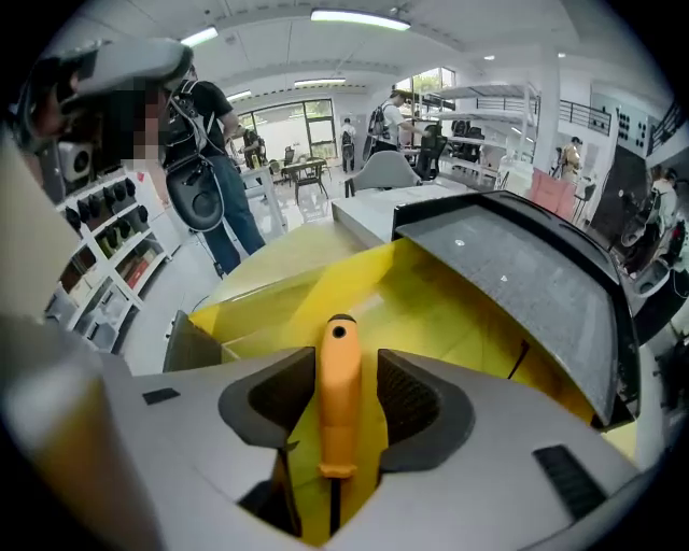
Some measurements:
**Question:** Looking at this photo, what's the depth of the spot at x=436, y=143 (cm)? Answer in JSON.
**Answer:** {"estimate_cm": 186}

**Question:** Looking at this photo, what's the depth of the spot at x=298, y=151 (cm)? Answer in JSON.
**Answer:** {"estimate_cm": 451}

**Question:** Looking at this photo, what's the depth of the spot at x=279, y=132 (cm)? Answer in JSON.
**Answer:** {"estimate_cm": 401}

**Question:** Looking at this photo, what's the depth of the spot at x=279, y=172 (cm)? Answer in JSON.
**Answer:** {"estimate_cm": 474}

